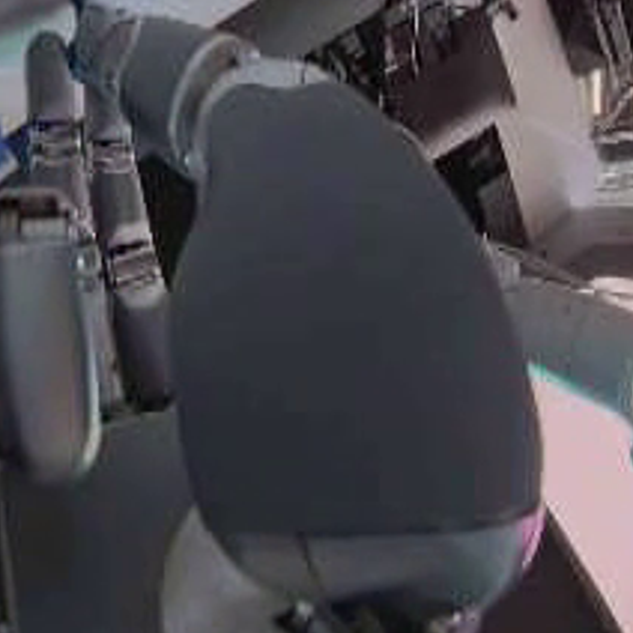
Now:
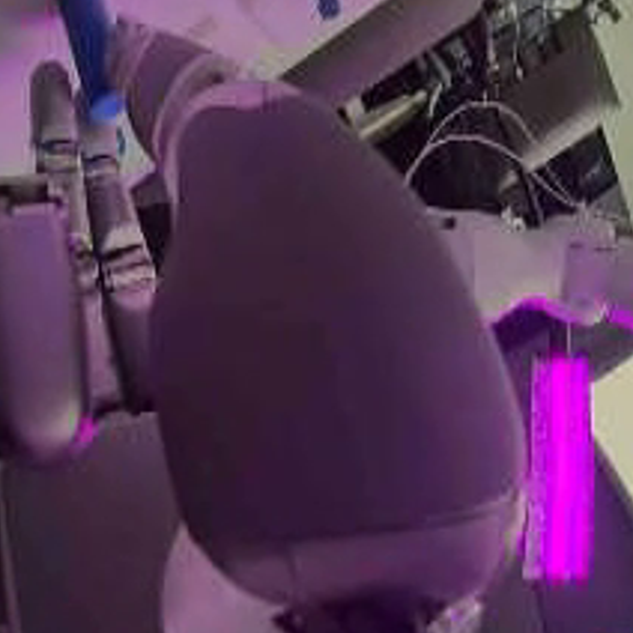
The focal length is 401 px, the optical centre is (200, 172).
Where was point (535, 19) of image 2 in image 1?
[435, 15]
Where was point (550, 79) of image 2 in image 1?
[447, 76]
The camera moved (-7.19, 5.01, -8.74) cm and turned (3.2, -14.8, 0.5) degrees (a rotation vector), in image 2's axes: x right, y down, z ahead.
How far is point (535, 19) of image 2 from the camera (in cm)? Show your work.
In image 1: (435, 15)
Lens distortion: too large to triangulate
Estimated depth ≈ 121.5 cm
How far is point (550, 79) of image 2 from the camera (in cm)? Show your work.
In image 1: (447, 76)
Lens distortion: too large to triangulate
Estimated depth ≈ 116.6 cm
